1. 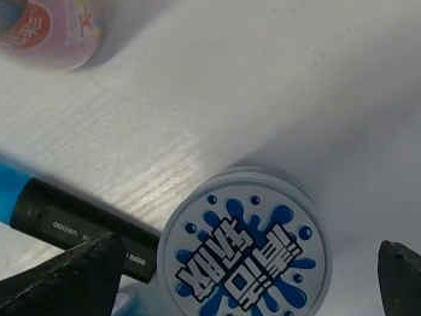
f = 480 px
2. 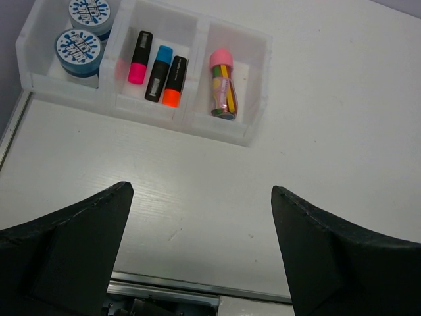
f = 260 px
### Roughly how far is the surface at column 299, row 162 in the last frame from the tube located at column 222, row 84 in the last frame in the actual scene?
roughly 20.0 cm

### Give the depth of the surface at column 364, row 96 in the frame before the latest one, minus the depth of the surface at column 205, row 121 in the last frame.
-18.9 cm

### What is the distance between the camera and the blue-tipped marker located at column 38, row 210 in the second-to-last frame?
roughly 23.5 cm

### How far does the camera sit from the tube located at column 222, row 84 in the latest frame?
roughly 43.5 cm

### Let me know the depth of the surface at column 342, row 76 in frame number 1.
roughly 22.7 cm

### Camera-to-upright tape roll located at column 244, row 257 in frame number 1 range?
roughly 16.6 cm

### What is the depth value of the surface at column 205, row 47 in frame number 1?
roughly 23.5 cm

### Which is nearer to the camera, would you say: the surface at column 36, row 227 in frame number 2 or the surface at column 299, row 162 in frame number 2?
the surface at column 36, row 227 in frame number 2

